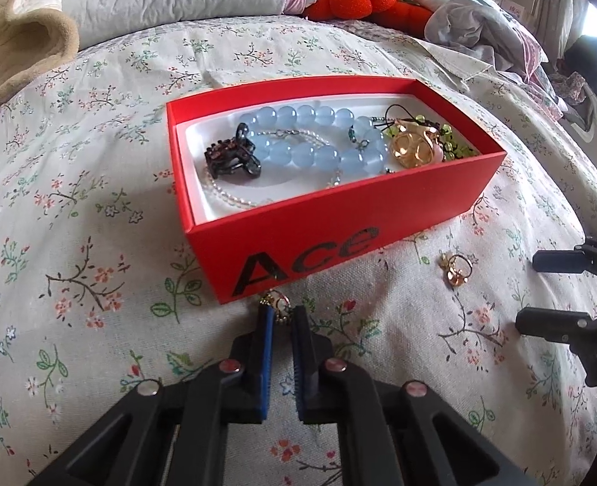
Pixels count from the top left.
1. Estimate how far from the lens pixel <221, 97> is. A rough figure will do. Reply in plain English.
From where the picture was taken, pixel <221, 97> is about 123 mm away.
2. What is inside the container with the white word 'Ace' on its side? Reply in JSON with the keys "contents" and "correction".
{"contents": "jewelry and accessories, including a string of pale blue beads", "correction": "The word 'Ace' is black, not white."}
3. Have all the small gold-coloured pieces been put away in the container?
No, a small gold-coloured piece is still lying on the fabric to the right of the container.
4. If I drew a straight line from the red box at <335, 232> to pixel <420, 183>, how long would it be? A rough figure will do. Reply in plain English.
The distance from the red box at <335, 232> to pixel <420, 183> is 42 mm.
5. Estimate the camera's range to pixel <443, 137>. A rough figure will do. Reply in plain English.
The z-distance from the camera to pixel <443, 137> is 135 mm.
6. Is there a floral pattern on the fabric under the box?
Yes, a floral print.
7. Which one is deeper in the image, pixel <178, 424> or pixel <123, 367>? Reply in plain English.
For pixel <123, 367> versus pixel <178, 424>, the deeper object is pixel <123, 367>.
